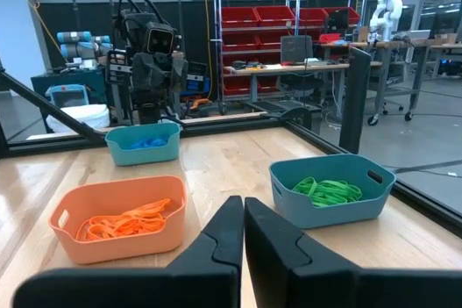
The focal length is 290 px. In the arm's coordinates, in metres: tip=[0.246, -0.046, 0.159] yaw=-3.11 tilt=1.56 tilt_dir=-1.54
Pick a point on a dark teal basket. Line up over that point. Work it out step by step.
Dark teal basket: pixel (341, 212)
Where the gripper would land: below the image
Offset right in the image ~ 0.136 m
Offset up in the image ~ 0.215 m
Image right, in the arm's axes = (cos(yaw), sin(yaw)) = (cos(-3.11), sin(-3.11)) = (-1.000, -0.032)
Image up, in the arm's axes = (-sin(yaw), cos(yaw)) = (0.032, -1.000)
Move = offset right * image right + offset up * image up = 0.136 * (-1.000, -0.032) + 0.215 * (0.032, -1.000) = (-0.129, -0.219) m
New position = tip + move = (0.246, -0.046) + (-0.129, -0.219) = (0.117, -0.265) m
Length of the move = sqrt((-0.129)**2 + (-0.219)**2) = 0.254 m
Lined up already (within 0.02 m)? 0.254 >= 0.02, so no
